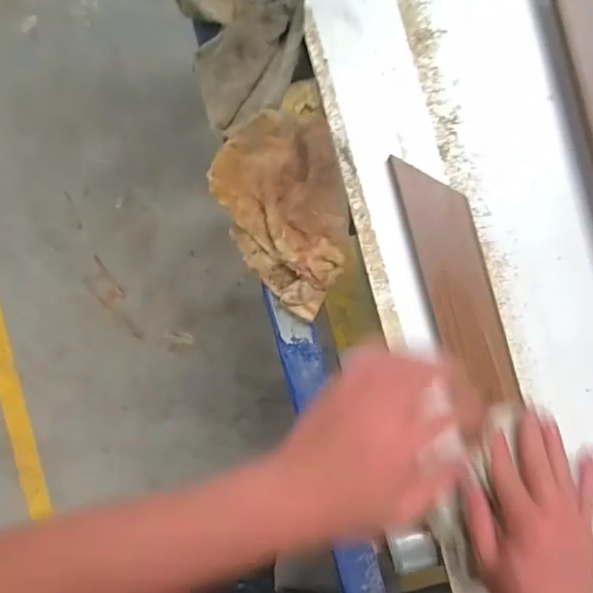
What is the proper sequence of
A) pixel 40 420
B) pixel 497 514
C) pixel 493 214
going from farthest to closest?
1. pixel 40 420
2. pixel 493 214
3. pixel 497 514

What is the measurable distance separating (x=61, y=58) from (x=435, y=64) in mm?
1162

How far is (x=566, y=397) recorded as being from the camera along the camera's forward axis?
471 mm

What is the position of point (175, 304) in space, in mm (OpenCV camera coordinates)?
(-292, 18, 1255)

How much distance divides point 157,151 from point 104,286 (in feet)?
1.130

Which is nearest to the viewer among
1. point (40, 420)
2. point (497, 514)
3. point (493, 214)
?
point (497, 514)

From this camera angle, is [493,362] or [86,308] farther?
[86,308]

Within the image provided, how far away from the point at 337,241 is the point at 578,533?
12.23 inches

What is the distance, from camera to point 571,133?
47.3 centimetres

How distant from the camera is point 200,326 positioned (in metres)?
1.266

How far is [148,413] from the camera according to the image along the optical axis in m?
1.240

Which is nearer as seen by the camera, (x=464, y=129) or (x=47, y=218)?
(x=464, y=129)

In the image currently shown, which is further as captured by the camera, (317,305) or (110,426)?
(110,426)

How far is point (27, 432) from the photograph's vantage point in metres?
1.239

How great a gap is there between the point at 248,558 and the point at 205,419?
0.996m

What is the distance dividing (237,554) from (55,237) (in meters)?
1.129

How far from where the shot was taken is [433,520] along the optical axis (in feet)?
1.460

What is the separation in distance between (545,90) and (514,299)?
0.196 meters

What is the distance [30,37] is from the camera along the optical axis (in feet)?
4.171

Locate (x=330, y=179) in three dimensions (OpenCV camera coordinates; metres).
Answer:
(0.031, -0.107, 0.474)

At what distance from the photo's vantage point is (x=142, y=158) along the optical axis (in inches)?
48.60

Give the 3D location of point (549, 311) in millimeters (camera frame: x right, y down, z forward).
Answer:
(231, 13, 474)

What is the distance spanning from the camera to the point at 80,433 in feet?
3.982
